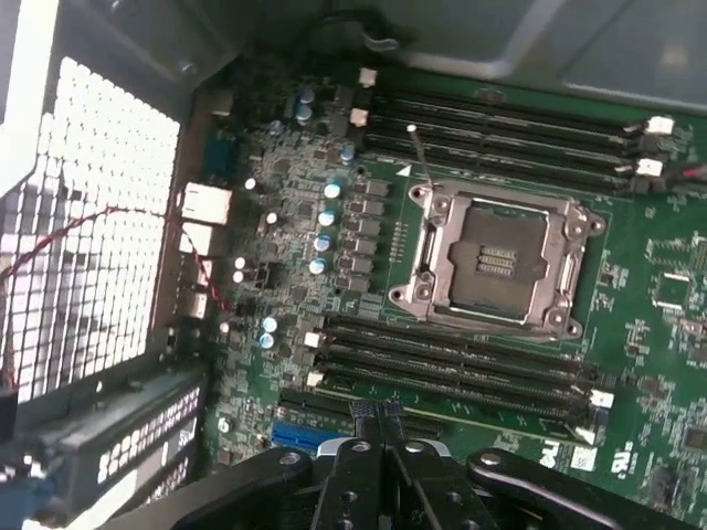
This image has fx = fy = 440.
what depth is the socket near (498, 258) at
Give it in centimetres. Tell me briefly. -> About 23.1 centimetres.
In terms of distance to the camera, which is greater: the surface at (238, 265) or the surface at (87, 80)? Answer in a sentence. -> That would be the surface at (238, 265).
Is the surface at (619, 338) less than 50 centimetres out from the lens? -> yes
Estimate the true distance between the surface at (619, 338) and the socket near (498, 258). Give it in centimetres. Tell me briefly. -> About 7.7 centimetres.
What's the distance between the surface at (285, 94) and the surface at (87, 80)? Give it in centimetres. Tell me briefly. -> approx 11.3 centimetres
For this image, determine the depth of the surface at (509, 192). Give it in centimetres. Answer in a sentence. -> It's 22.9 centimetres away.
